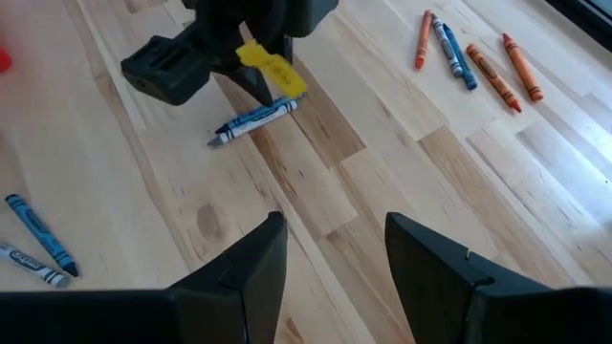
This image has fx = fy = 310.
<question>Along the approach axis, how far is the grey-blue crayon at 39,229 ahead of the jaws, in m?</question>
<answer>approx. 0.109 metres</answer>
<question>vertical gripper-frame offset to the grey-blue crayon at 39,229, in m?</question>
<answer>down 0.070 metres</answer>
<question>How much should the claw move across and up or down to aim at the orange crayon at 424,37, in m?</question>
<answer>right 0.112 metres and up 0.074 metres</answer>
